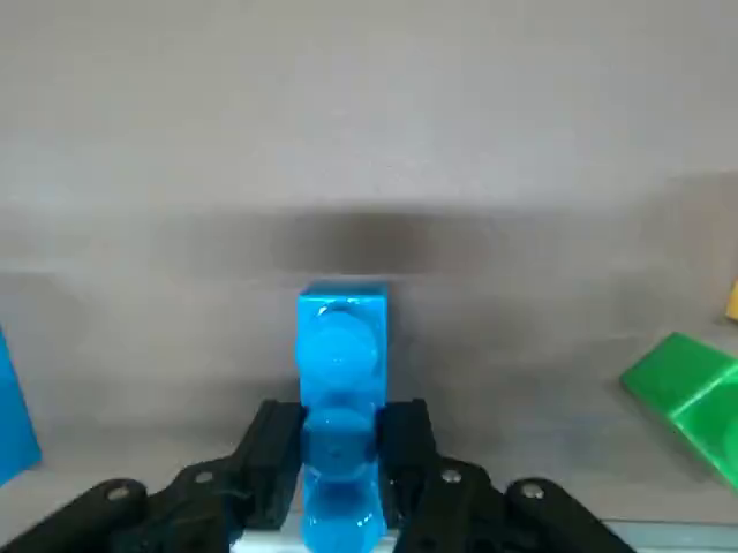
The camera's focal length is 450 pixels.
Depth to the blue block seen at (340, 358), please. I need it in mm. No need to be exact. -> About 137 mm.
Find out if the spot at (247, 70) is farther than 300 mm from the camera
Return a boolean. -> false
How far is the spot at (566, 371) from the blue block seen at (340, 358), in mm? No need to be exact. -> That's roughly 110 mm.
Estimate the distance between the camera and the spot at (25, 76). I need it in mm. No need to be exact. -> Somewhere near 188 mm.
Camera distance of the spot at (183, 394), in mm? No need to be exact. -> 205 mm.
